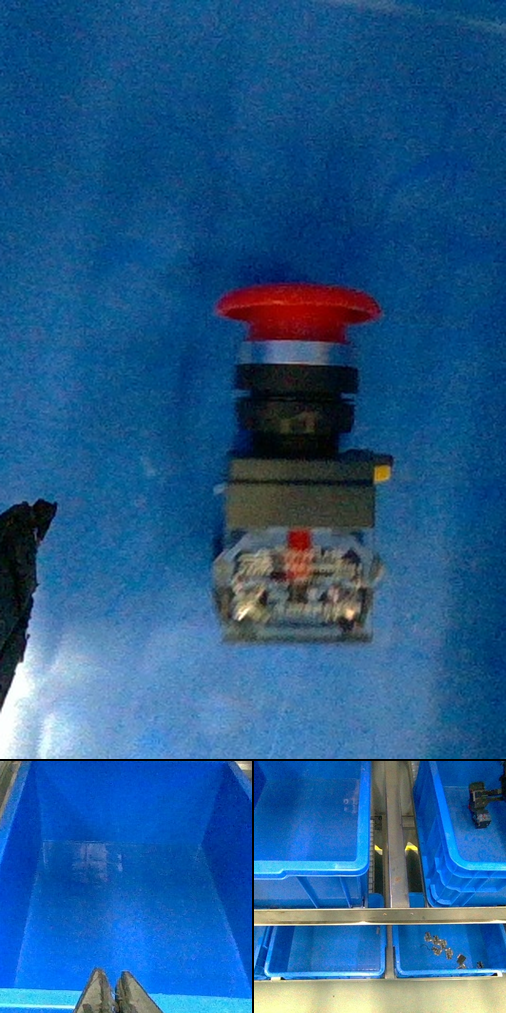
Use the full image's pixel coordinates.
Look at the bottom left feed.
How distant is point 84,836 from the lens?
2.446ft

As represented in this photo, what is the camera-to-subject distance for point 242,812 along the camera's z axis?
1.987 ft

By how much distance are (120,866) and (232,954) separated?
0.26 m

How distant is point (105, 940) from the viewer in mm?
564

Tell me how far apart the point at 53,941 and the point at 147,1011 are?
0.49 m

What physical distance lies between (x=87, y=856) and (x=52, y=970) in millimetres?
275

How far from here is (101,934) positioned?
57.2cm

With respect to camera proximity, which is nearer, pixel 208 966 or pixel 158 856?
pixel 208 966

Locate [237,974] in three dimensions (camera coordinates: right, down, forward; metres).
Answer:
(0.149, 0.119, 0.536)

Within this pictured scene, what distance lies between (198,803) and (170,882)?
0.518ft

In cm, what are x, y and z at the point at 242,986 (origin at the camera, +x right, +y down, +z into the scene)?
(15.3, 13.2, 52.1)

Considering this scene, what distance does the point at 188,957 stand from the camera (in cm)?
55.4

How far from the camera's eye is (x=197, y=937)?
0.59 meters

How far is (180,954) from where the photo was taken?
55.7 cm

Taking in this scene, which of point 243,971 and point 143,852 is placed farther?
point 143,852

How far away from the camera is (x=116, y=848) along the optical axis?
757 millimetres
